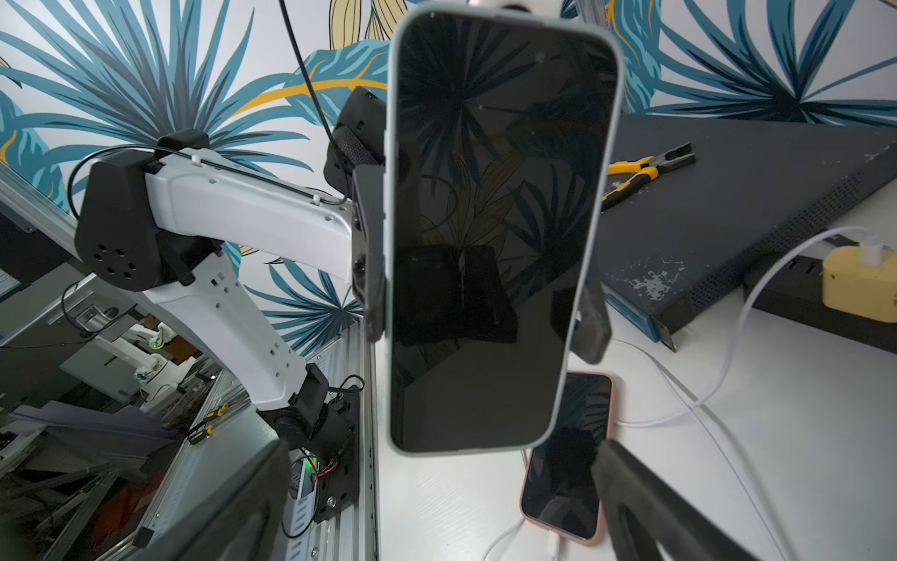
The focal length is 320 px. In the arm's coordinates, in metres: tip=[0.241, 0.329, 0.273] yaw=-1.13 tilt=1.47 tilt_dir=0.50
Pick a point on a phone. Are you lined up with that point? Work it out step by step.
Phone: at (500, 233)
Where the gripper would land if lowered straight down: below the image
Offset right in the image ≈ 0.039 m
Offset up in the image ≈ 0.046 m
Image right, in the arm's axes = (cos(yaw), sin(yaw)) = (cos(-1.13), sin(-1.13)) = (0.427, -0.904)
Image up, in the arm's axes = (-sin(yaw), cos(yaw)) = (0.904, 0.427)
Move = offset right × image right + offset up × image up = 0.039 × (0.427, -0.904) + 0.046 × (0.904, 0.427) = (0.058, -0.016) m
Goal = tip + move = (0.241, 0.329) + (0.058, -0.016) = (0.299, 0.313) m
Length of the move = √(0.058² + (-0.016)²) = 0.060 m
Lined up (within 0.02 m)? 0.060 ≥ 0.02, so no
